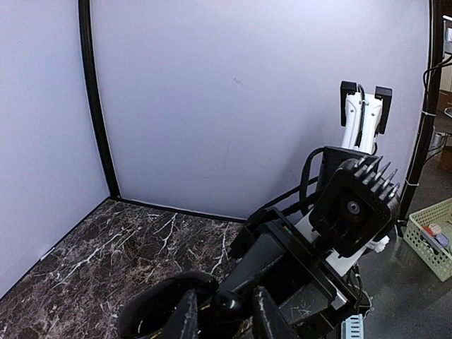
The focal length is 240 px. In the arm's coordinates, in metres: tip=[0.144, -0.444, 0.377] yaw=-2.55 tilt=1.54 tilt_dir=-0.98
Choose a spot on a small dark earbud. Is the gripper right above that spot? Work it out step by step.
Small dark earbud: at (227, 304)
Where the gripper would land: (227, 315)
Gap right in the picture ≈ 0.001 m
Gap up in the picture ≈ -0.001 m
Picture right, in the arm's axes = (cos(yaw), sin(yaw)) = (cos(-2.55), sin(-2.55)) = (-0.830, -0.558)
Picture up, in the arm's axes = (-sin(yaw), cos(yaw)) = (0.558, -0.830)
Move = gap right · picture right + gap up · picture up = 0.001 · (-0.830, -0.558) + (-0.001) · (0.558, -0.830) = (-0.001, 0.000) m
Goal = tip + move = (0.144, -0.444) + (-0.001, 0.000) = (0.143, -0.444) m
Length of the move = √((-0.001)² + 0.000²) = 0.001 m
Lined up (within 0.02 m)? 0.001 < 0.02, so yes
